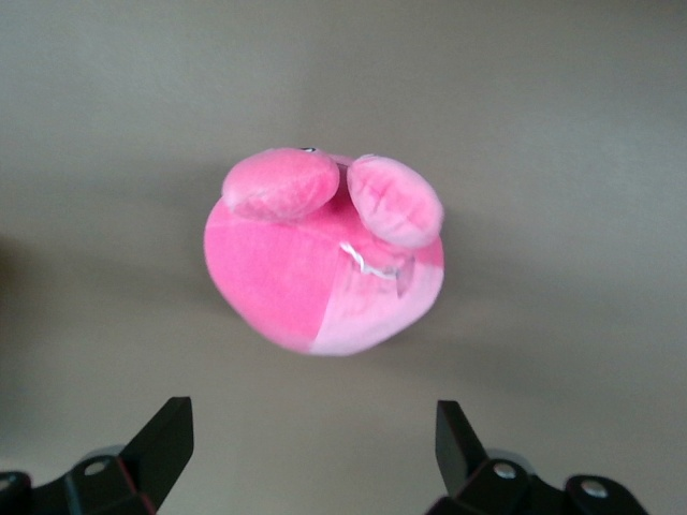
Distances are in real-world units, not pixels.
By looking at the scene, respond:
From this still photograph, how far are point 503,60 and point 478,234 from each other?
15.3 centimetres

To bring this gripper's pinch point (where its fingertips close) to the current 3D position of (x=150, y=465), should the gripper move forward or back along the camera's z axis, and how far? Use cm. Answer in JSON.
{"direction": "back", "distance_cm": 4.6}

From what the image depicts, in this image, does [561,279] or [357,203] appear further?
[561,279]

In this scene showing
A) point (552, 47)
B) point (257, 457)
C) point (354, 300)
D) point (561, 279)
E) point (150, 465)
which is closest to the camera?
point (150, 465)

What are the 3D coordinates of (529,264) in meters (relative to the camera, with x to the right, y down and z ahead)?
(0.175, 0.005, 0.395)

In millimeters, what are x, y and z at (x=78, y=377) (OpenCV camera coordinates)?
(-277, 122, 426)

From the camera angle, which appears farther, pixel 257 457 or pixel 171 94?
pixel 257 457

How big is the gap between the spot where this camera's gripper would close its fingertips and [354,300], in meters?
0.102

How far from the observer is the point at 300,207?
0.208 m

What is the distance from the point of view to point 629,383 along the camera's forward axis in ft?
1.379

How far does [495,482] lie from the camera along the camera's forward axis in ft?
0.327

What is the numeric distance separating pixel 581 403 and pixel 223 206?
0.402m

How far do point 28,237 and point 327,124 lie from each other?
306mm

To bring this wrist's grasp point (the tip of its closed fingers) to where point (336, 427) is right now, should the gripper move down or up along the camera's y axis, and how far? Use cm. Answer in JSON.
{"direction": "down", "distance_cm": 11.7}

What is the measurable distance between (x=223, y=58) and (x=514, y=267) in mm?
325

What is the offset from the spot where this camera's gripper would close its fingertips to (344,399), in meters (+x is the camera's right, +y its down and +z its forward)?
(0.009, 0.085, 0.264)

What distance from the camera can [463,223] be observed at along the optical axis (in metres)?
0.387

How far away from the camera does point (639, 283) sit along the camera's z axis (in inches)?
15.64

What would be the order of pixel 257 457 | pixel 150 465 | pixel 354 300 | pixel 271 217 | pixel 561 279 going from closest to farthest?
1. pixel 150 465
2. pixel 271 217
3. pixel 354 300
4. pixel 561 279
5. pixel 257 457

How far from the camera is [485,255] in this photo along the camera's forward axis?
39.3cm

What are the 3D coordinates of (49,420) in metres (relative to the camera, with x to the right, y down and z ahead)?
(-0.315, 0.171, 0.438)

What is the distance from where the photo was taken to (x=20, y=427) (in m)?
0.440

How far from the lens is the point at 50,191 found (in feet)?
1.262

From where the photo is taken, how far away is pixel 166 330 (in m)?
0.414

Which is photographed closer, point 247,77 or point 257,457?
point 247,77

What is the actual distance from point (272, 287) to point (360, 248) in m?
0.066
